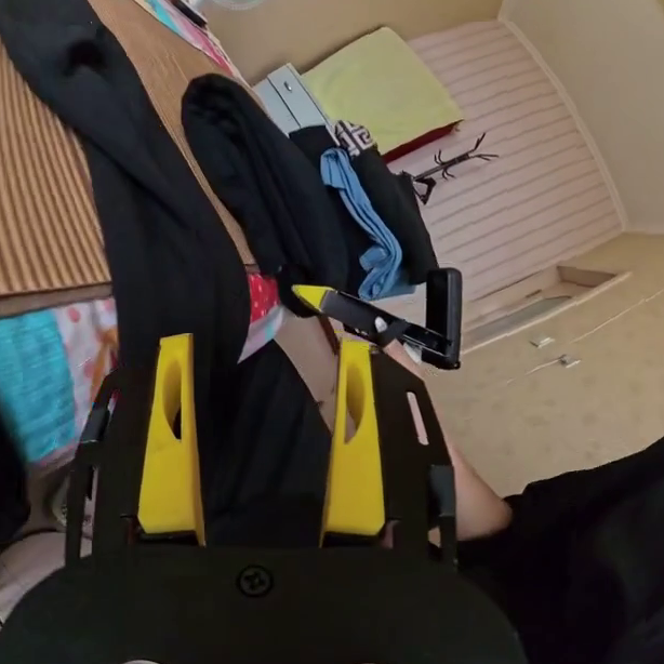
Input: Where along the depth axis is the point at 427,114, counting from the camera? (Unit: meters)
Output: 1.887 m
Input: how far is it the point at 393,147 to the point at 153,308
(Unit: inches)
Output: 91.3 in
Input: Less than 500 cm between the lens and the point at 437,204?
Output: Yes
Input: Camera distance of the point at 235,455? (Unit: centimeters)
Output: 33.9 cm
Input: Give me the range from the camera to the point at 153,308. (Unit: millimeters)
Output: 200 mm
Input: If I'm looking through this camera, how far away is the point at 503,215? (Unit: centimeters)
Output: 225.1 cm
